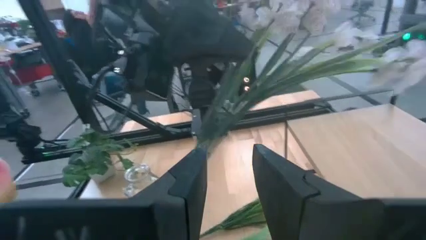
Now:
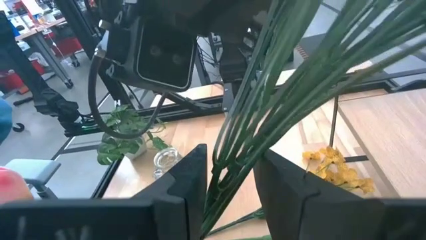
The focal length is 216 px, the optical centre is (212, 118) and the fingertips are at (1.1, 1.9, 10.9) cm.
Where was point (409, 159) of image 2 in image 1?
[344, 167]
